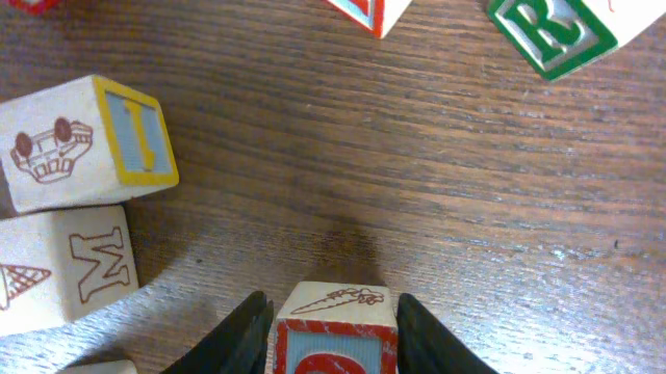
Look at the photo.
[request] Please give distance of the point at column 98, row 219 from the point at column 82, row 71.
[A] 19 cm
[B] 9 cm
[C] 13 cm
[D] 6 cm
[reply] D
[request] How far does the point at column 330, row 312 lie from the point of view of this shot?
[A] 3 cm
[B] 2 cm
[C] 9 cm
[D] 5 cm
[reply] C
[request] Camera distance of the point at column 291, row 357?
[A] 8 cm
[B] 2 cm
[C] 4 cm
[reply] A
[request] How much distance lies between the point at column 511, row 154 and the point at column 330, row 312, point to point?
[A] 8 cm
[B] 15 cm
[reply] A
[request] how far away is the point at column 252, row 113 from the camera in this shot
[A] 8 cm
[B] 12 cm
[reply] B
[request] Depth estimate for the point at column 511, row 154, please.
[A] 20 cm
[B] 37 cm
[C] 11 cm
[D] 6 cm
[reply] C
